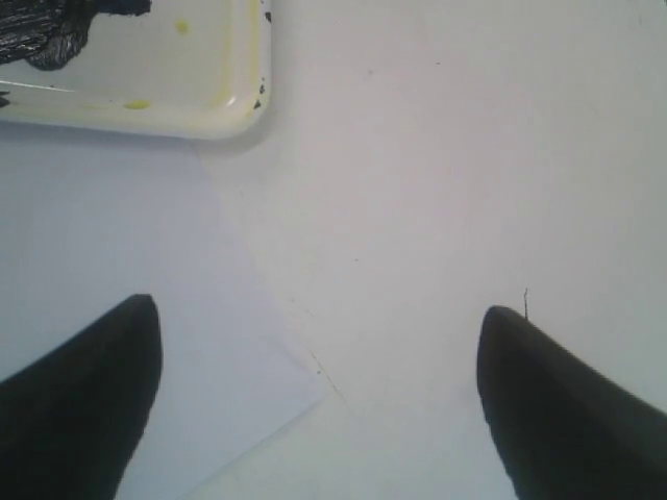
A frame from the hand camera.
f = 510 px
1. Where does the tray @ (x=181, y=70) lie vertically with respect to the gripper's line of approach, according to the wrist camera? A rough figure will do.
Up 6 centimeters.
2. What's the remaining forward stroke to the tray? A rough figure will do.
Roughly 18 centimeters.
3. Please report the left/right offset of the tray from the gripper. A rough figure will do.
Left 8 centimeters.
